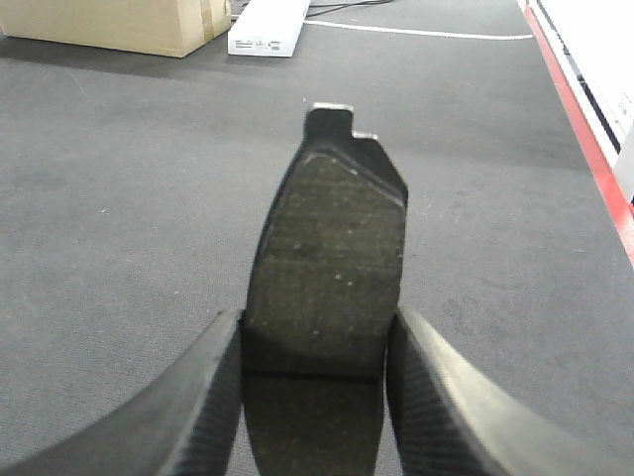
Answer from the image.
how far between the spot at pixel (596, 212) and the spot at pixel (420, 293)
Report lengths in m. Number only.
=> 0.281
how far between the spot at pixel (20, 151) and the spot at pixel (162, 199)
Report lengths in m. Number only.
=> 0.261
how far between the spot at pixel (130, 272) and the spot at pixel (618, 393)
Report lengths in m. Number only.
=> 0.461
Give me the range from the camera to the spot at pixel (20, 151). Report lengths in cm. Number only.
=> 71.0
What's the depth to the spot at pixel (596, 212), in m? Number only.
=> 0.610
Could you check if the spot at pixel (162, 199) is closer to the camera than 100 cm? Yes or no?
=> yes
